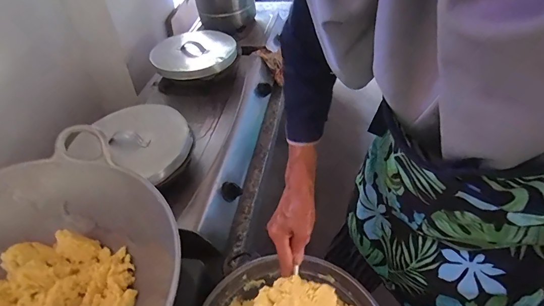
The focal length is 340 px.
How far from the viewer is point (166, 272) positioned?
0.620 metres

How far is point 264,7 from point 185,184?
46.61 inches

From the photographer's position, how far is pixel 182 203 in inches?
28.48

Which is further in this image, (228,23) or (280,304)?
(228,23)

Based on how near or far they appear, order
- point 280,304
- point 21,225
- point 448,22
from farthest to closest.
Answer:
point 21,225
point 280,304
point 448,22

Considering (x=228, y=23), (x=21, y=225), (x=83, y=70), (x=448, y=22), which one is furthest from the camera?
(x=228, y=23)

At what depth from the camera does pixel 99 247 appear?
593 millimetres

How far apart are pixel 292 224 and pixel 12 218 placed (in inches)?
19.34

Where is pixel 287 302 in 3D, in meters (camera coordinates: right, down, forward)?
(0.021, 0.202, 0.465)

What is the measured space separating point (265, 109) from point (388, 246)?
1.931 feet

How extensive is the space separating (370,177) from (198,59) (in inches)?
24.80

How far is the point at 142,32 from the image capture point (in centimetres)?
120.1

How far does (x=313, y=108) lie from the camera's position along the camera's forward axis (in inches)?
18.44

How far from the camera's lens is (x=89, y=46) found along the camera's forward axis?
3.204 ft

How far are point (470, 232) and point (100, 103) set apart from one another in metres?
1.037

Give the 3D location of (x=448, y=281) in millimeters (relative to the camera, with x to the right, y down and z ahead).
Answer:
(290, 209, 563)

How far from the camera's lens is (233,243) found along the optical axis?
78.2 cm

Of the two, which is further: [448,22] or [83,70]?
[83,70]

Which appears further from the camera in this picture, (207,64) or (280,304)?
(207,64)

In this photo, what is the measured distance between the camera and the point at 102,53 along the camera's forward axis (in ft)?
3.362

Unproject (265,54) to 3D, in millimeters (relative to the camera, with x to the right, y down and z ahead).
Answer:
(-21, -334, 1162)

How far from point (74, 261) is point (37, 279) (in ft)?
0.210

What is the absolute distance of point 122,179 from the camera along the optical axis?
0.711 metres
